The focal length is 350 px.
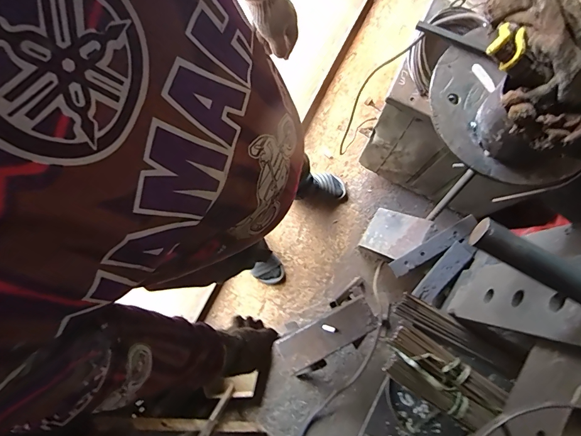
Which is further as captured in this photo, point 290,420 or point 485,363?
point 290,420

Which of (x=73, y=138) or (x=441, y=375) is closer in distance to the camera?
(x=73, y=138)

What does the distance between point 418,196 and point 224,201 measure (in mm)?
1120

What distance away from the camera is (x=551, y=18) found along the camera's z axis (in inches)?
13.83

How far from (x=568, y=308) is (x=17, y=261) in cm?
53.3

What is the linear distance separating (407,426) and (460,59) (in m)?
0.781

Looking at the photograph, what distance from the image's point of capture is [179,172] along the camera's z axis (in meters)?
0.257

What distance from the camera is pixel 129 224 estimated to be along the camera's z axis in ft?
0.724

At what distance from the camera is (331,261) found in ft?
4.215

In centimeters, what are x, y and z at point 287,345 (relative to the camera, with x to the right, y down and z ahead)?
(-0.7, 35.3, 97.4)

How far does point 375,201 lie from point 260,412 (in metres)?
0.850

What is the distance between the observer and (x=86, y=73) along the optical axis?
18.1 centimetres

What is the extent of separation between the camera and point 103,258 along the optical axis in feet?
0.727

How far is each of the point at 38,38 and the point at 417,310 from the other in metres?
0.855

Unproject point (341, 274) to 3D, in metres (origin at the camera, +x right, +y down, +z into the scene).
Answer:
(0.186, 0.206, 1.267)

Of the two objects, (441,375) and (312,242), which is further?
(312,242)

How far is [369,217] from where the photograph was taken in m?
1.312

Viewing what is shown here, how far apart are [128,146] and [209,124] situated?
0.074 m

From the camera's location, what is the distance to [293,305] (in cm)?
126.0

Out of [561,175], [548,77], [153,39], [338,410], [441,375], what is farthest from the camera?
[338,410]

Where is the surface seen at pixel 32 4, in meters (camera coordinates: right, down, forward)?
(-0.107, -0.089, 0.152)

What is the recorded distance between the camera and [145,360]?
1.208ft

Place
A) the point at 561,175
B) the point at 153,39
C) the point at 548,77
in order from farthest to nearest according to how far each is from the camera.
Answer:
the point at 561,175 → the point at 548,77 → the point at 153,39
